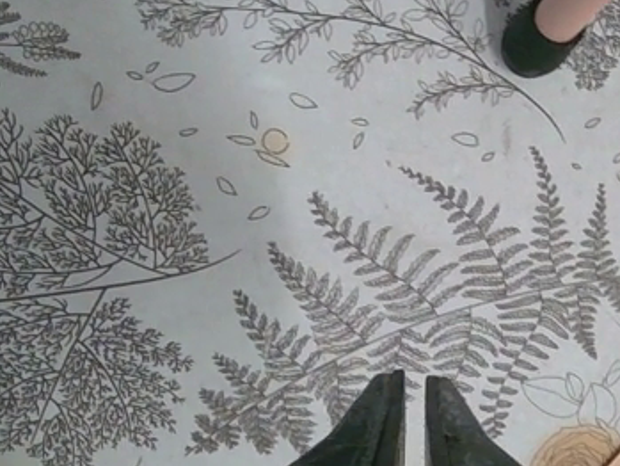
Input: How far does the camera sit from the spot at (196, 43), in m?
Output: 0.224 metres.
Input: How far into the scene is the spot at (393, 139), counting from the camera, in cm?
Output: 23.5 centimetres.
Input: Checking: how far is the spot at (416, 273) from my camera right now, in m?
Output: 0.243 metres.
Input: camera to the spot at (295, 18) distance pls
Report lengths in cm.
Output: 22.6 centimetres.
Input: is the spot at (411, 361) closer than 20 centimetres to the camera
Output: No.
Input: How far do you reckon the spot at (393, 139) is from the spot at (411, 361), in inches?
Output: 2.8 inches.
